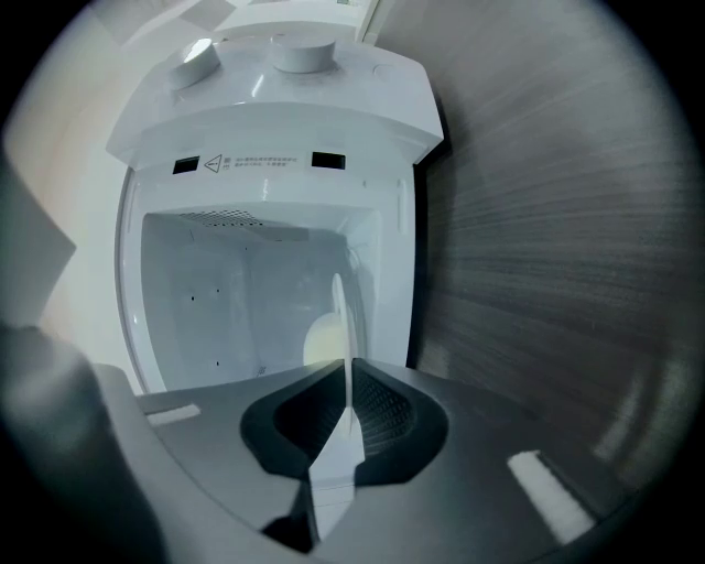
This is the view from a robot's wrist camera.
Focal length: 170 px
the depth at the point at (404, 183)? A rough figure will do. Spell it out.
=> eleven centimetres
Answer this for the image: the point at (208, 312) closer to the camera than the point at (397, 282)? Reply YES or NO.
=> NO
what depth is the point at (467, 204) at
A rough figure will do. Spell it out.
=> nine centimetres
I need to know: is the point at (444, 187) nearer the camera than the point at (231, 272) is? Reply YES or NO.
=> YES
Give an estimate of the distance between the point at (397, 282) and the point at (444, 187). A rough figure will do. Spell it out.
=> eight centimetres
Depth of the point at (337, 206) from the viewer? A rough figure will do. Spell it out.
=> eleven centimetres
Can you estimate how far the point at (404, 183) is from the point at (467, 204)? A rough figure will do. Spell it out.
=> five centimetres
